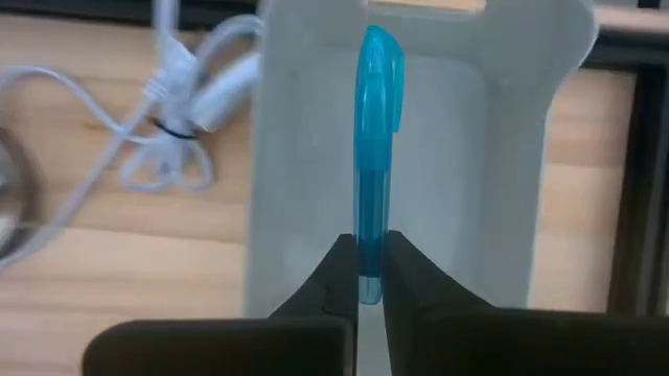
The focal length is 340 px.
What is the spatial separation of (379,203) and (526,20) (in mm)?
123

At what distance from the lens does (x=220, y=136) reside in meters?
0.217

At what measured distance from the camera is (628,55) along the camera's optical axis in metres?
0.201

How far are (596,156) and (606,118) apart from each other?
25 millimetres

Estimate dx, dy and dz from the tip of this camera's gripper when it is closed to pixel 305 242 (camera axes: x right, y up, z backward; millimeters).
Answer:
(-27, -16, -112)

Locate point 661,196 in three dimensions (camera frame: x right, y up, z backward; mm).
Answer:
(201, -4, -204)

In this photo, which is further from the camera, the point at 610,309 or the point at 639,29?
the point at 610,309

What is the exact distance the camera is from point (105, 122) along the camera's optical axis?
21.5 centimetres

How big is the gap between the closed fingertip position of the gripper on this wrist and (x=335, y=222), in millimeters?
111

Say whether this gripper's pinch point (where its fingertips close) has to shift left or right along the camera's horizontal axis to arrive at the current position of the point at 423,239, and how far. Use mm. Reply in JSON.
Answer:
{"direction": "right", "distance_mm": 50}

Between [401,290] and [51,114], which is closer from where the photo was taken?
[401,290]

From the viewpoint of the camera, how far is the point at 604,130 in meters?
0.219

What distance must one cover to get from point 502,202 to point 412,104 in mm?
80

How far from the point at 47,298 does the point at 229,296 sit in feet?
0.400

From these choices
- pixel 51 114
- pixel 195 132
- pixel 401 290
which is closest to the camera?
pixel 401 290

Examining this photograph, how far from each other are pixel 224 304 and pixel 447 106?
0.639ft

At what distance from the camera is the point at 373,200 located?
0.324ft

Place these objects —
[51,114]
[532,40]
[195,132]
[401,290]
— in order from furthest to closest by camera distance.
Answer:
[51,114], [195,132], [532,40], [401,290]

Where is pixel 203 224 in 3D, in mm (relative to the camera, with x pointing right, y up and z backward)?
(-84, -22, -220)

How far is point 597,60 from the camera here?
203mm

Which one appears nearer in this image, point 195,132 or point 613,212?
point 195,132

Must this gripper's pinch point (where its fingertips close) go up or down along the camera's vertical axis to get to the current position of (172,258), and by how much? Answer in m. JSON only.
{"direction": "down", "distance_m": 0.027}

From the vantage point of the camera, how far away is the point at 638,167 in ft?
0.696

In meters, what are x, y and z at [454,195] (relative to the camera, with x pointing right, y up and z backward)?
(0.080, -0.004, -0.219)

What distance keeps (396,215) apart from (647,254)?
0.513ft

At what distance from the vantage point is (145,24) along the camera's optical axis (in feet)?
0.681

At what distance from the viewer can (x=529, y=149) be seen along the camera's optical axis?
16.9cm
